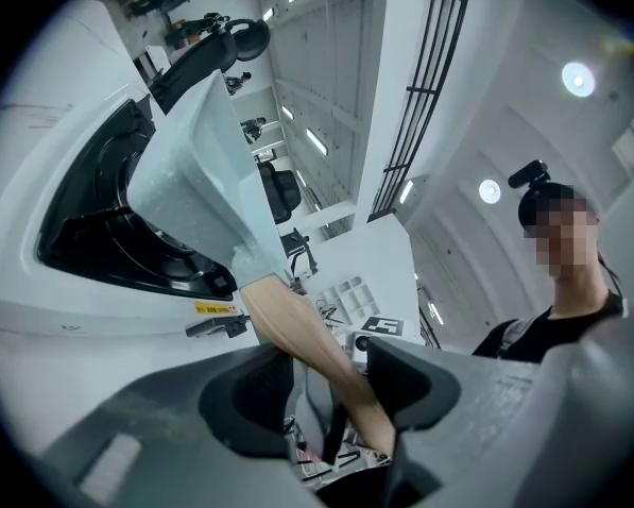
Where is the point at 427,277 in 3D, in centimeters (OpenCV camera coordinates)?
(467.9, 101.5, 592.2)

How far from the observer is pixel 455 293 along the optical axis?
4733 mm

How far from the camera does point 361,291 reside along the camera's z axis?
320.2 centimetres

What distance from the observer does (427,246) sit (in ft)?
17.690

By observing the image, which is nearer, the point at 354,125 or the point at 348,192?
the point at 354,125

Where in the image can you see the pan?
(194, 162)

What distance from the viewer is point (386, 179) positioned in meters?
2.887

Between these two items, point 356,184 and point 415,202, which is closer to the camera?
point 356,184

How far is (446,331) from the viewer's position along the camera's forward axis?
18.249 feet

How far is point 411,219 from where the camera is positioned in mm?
4874

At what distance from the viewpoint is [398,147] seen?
223.2 cm

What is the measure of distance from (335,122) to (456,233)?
466.3cm

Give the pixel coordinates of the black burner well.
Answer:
(110, 237)

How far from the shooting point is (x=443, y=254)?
4777 mm

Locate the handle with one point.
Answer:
[302,334]

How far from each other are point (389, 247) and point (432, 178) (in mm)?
2233

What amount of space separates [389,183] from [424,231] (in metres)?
3.423

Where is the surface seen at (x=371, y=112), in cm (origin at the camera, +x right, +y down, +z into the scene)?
(62.2, -168.5, 147.1)

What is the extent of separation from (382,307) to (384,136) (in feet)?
9.949

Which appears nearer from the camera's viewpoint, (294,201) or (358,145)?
(294,201)
